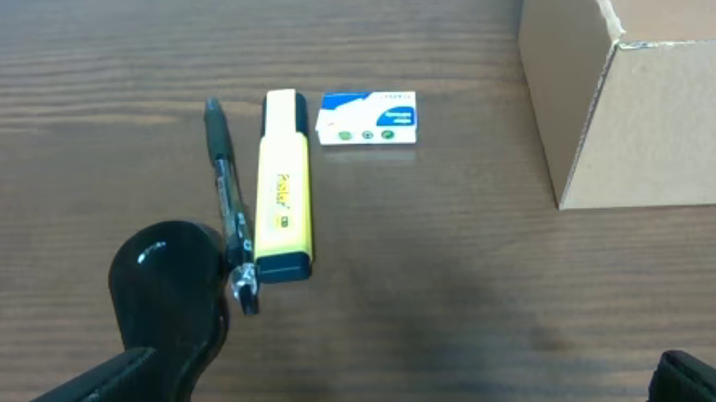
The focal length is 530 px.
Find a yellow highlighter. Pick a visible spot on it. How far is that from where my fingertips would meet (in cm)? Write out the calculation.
Where the fingertips would meet: pixel (398, 378), depth ≈ 9.5 cm
Yellow highlighter: pixel (282, 192), depth ≈ 24.9 cm
Forward = object depth - fingertip depth = 24.9 - 9.5 = 15.4 cm
Right of the fingertips ≈ -5.7 cm
Down from the fingertips ≈ -3.4 cm
Straight-line distance = √(forward² + right² + down²) = √(15.4² + (-5.7)² + (-3.4)²) = 16.8 cm
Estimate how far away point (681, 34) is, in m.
0.33
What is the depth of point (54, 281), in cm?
24.0
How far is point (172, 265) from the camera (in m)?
0.23
